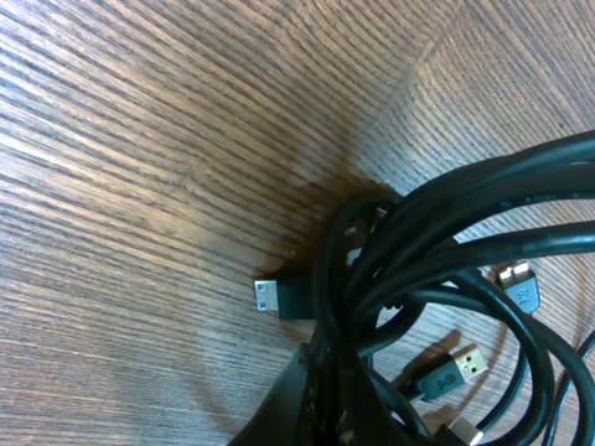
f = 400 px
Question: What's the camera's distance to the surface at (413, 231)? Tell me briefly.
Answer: 0.092 m, roughly.

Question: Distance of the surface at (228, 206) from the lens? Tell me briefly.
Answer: Estimated at 0.107 m.

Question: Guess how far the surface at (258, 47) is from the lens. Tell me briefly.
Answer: Approximately 0.093 m.

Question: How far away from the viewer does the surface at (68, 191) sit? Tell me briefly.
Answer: Roughly 0.093 m.

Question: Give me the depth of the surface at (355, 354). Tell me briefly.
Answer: About 0.084 m.

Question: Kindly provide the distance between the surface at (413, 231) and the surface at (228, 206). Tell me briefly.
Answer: Around 0.048 m, point to point.

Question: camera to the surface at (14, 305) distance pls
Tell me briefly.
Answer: Somewhere near 0.100 m.

